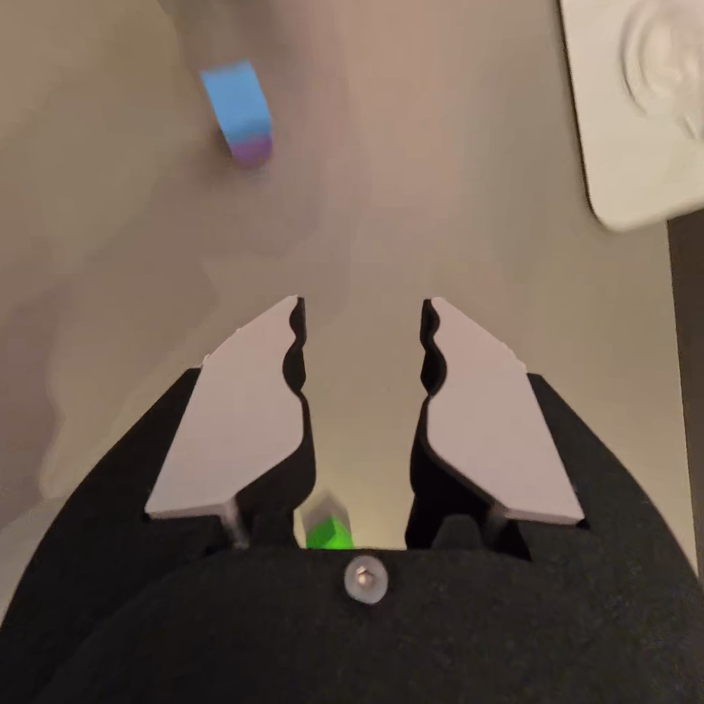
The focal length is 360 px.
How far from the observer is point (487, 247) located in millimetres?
261

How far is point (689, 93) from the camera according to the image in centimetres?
25.2

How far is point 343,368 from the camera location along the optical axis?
260 millimetres

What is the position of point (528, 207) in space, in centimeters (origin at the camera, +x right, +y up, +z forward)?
(13.3, 11.1, 26.0)

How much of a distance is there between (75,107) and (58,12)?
4.8 cm

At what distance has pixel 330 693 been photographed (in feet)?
0.140

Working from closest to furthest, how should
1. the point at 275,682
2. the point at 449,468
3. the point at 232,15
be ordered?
the point at 275,682 → the point at 449,468 → the point at 232,15

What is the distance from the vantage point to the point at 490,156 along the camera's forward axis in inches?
9.74

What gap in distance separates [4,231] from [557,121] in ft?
1.199

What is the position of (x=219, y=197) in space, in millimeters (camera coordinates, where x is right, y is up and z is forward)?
(-82, 99, 223)

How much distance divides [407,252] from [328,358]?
0.094 meters

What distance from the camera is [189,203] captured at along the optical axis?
22.0 centimetres

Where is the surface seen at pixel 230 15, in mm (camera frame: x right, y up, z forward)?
(-71, 200, 203)

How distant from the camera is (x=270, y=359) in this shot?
0.095 m

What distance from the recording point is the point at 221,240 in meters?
0.228

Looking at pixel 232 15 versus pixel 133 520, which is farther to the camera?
pixel 232 15

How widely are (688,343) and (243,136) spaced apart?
1.296 ft

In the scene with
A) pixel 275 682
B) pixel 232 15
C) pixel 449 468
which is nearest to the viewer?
pixel 275 682

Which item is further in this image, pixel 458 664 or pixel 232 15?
pixel 232 15

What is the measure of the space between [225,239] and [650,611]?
0.241 meters

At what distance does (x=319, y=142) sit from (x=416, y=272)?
0.352 ft

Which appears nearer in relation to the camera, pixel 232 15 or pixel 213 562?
pixel 213 562

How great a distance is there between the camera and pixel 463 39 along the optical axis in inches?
8.97
